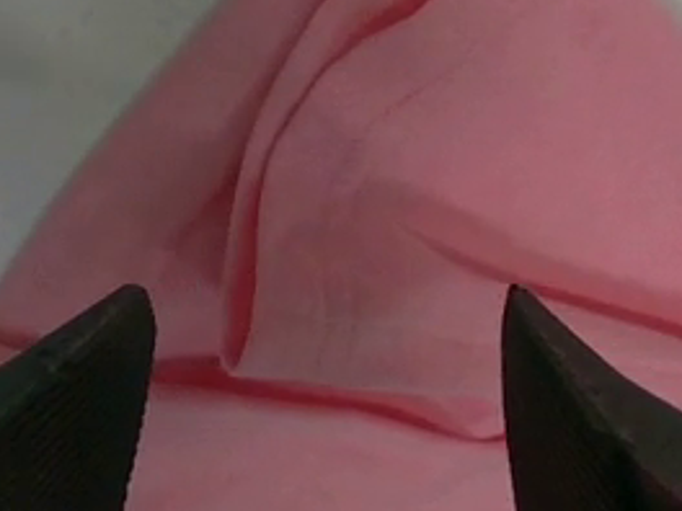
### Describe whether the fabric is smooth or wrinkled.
Wrinkled, with folds

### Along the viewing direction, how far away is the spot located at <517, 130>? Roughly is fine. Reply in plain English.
21cm, roughly.

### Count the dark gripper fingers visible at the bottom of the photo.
Two

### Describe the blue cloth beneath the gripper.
The cloth beneath the gripper is pink, not blue.

